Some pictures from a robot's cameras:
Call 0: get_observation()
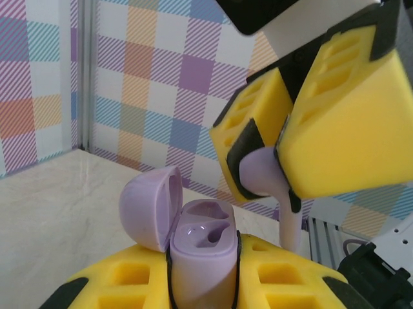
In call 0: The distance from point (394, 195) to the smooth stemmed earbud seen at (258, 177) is 71.4 centimetres.
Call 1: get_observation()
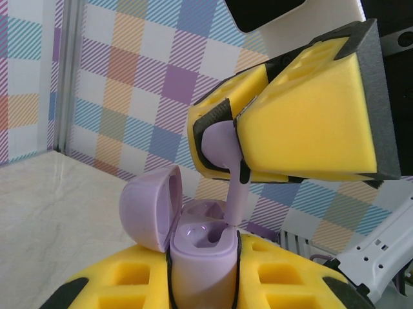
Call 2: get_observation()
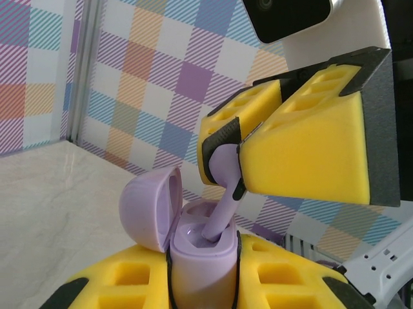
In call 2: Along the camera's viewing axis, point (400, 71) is 10.9 centimetres out.
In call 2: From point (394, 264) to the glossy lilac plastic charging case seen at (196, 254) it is 39.9 centimetres.
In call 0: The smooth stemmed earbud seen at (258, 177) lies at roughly 6.8 centimetres from the camera.
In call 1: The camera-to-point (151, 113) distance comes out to 72.8 centimetres.
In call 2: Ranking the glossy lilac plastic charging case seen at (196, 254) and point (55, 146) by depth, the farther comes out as point (55, 146).
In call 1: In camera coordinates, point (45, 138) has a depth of 77.3 centimetres.
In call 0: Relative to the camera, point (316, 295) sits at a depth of 5.4 centimetres.
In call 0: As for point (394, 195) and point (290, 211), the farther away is point (394, 195).
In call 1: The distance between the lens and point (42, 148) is 77.5 centimetres.
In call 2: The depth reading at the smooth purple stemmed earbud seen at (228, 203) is 7.6 centimetres.
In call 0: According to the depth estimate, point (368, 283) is 33.4 centimetres from the camera.
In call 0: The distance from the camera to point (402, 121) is 6.0 centimetres.
